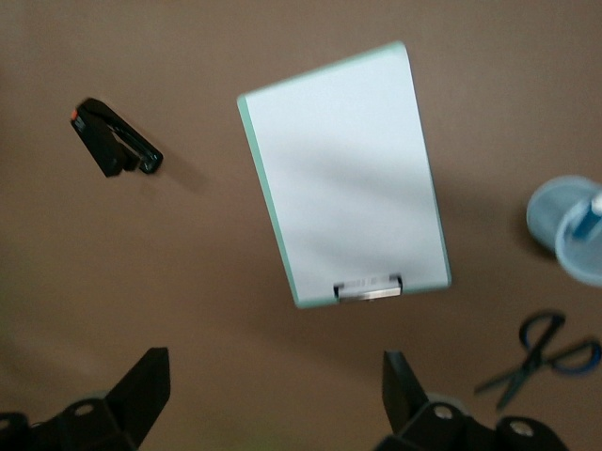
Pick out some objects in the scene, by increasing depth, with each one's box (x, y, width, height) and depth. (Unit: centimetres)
1. blue plastic cup: [527, 176, 75, 111], 35.0 cm
2. green clipboard: [238, 42, 213, 265], 47.2 cm
3. black scissors: [475, 311, 127, 100], 47.6 cm
4. black stapler: [71, 98, 92, 80], 47.6 cm

